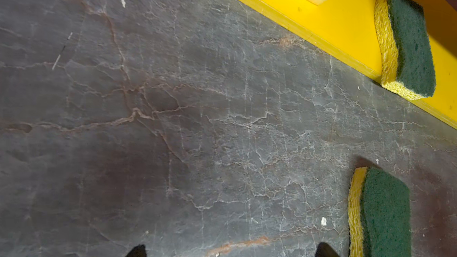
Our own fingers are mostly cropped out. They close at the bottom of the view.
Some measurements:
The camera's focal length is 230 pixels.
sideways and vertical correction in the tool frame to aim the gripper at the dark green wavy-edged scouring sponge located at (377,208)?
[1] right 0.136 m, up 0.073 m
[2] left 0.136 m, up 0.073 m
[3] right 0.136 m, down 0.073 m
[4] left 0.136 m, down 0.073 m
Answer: 3
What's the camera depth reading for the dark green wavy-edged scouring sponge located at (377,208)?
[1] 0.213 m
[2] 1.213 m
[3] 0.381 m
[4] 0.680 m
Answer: 1
